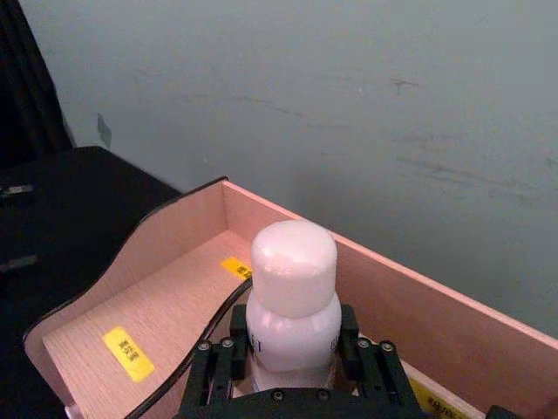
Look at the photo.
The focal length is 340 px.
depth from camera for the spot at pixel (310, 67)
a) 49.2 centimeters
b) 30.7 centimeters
b
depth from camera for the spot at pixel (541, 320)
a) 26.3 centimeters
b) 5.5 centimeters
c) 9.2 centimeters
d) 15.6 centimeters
a
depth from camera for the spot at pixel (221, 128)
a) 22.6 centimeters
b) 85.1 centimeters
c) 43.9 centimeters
c
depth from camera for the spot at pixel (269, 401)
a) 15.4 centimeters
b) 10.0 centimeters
b
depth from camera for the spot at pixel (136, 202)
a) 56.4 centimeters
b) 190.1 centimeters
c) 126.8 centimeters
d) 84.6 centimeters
a
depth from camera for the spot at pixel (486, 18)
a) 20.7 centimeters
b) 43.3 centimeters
a
